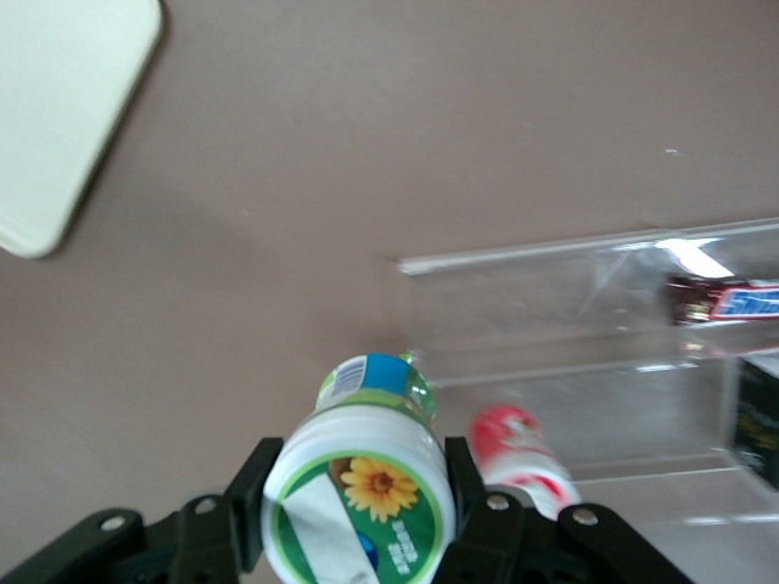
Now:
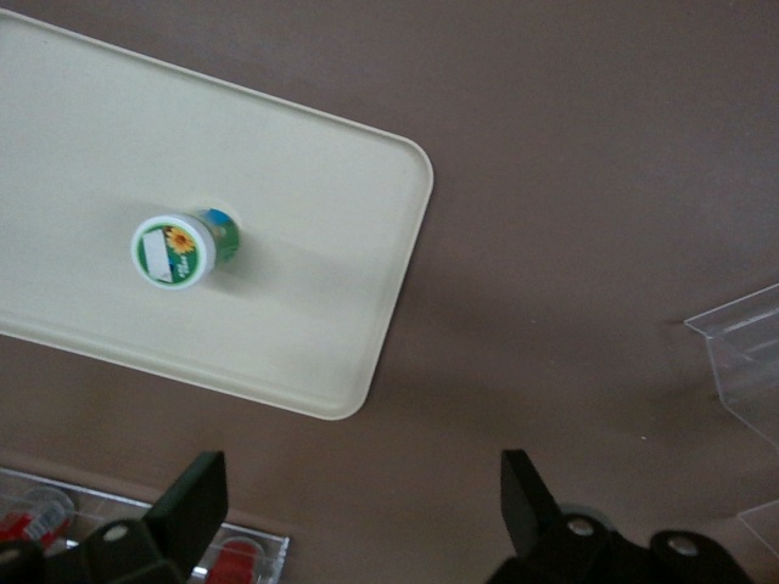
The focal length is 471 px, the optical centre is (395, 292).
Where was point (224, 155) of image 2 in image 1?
out of view
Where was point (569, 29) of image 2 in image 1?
out of view
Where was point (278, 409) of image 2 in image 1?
out of view
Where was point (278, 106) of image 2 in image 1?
out of view
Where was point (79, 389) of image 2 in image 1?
out of view
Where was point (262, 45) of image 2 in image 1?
out of view
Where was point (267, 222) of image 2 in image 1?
out of view
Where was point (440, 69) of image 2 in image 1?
out of view
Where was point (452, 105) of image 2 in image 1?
out of view
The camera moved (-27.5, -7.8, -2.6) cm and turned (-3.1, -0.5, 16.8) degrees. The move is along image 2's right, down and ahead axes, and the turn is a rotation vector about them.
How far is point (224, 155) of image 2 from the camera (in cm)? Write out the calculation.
Match in image 1: out of view, so can't triangulate
Depth by eye ≈ 39.4 cm
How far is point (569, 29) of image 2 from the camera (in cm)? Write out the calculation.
Match in image 1: out of view, so can't triangulate
Depth by eye ≈ 37.3 cm
